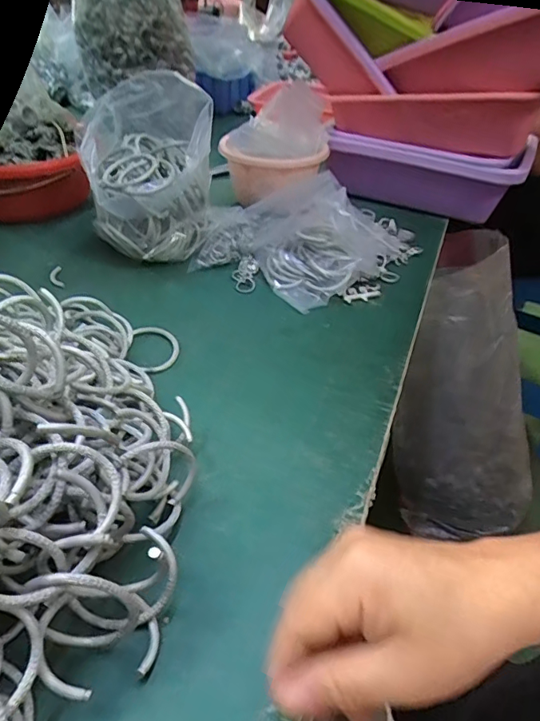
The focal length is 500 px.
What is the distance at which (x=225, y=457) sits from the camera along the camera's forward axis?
379 millimetres

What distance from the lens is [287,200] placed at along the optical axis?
2.226 feet

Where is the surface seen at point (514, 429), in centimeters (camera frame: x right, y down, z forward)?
(49.3, 13.9, 100.8)

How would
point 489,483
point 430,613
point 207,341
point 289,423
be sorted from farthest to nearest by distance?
point 489,483, point 207,341, point 289,423, point 430,613

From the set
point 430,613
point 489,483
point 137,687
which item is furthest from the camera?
point 489,483

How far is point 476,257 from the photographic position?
1.038 metres

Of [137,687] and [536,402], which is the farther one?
[536,402]

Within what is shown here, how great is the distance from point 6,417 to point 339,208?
0.396m

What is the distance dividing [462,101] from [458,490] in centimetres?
73.0

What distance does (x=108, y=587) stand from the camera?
0.767ft

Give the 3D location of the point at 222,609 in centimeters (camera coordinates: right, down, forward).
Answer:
(-2.7, 14.4, 28.9)

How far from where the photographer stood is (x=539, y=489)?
50.84 inches

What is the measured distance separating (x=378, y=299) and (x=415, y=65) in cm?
29.2

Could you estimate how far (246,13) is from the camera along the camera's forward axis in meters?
1.461

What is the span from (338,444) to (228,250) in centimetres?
30.2

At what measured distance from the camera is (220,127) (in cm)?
115.5

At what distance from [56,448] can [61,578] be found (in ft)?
0.207

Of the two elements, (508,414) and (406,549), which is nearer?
(406,549)

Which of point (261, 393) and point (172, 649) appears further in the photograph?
point (261, 393)

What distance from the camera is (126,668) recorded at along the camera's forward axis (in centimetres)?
26.7

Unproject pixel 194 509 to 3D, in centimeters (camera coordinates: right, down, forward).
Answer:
(-5.2, 10.3, 34.6)

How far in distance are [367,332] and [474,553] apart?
303 mm

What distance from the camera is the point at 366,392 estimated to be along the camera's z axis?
444 mm
